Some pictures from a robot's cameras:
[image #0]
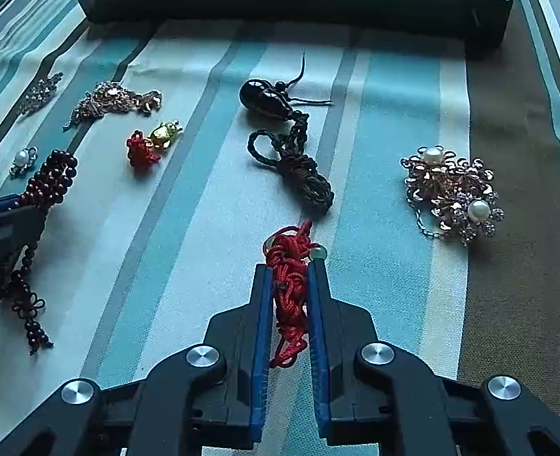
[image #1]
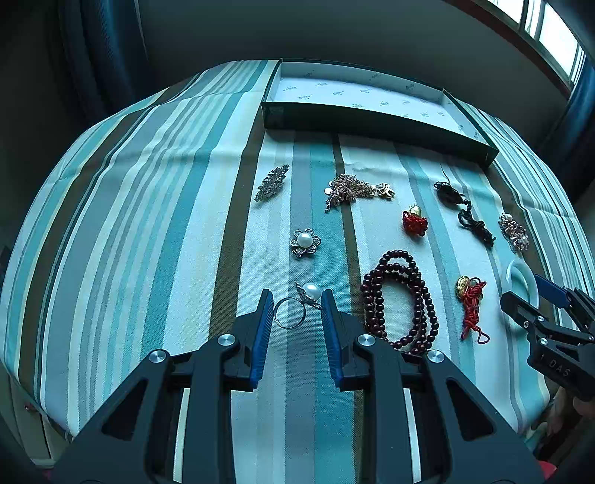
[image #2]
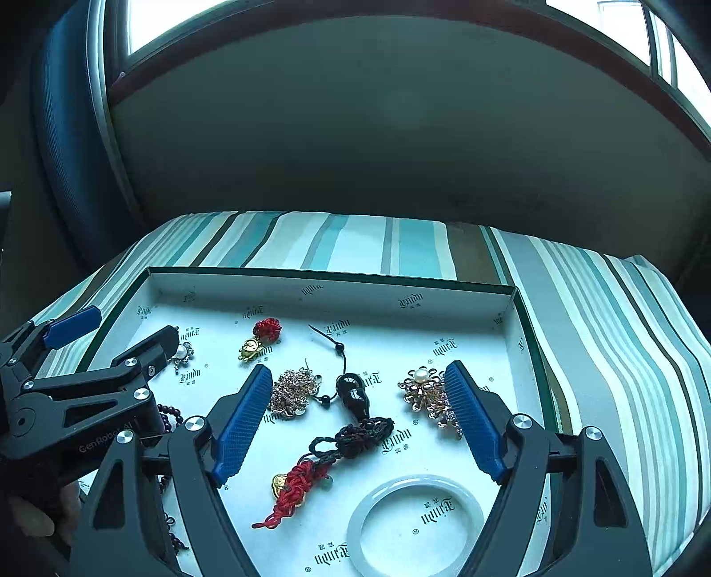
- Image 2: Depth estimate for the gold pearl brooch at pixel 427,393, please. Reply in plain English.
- From where the picture was taken, the gold pearl brooch at pixel 427,393 is about 0.148 m away.
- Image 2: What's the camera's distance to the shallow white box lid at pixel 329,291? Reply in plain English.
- Looking through the camera, the shallow white box lid at pixel 329,291 is about 0.196 m away.
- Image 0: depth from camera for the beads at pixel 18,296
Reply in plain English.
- The camera's distance to the beads at pixel 18,296 comes out to 0.171 m.
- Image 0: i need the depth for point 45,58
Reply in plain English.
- In camera coordinates, point 45,58 has a depth of 0.275 m.
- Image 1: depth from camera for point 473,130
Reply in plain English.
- The camera is separated from point 473,130 by 0.260 m.
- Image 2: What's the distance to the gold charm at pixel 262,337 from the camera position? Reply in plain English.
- The gold charm at pixel 262,337 sits 0.186 m from the camera.
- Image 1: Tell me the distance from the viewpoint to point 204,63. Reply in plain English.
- The image puts point 204,63 at a depth of 0.590 m.
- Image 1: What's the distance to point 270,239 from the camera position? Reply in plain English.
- Point 270,239 sits 0.165 m from the camera.
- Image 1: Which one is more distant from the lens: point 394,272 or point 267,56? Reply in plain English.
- Of the pair point 394,272 and point 267,56, the one farther out is point 267,56.
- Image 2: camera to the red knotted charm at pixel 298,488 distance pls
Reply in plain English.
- The range from the camera to the red knotted charm at pixel 298,488 is 0.108 m.
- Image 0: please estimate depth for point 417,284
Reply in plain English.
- Along the camera's viewing axis, point 417,284 is 0.156 m out.
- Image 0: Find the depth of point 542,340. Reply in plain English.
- The camera sees point 542,340 at a depth of 0.134 m.
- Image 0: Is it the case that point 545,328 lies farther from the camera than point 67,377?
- No
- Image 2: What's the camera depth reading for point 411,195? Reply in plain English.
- Point 411,195 sits 0.537 m from the camera.
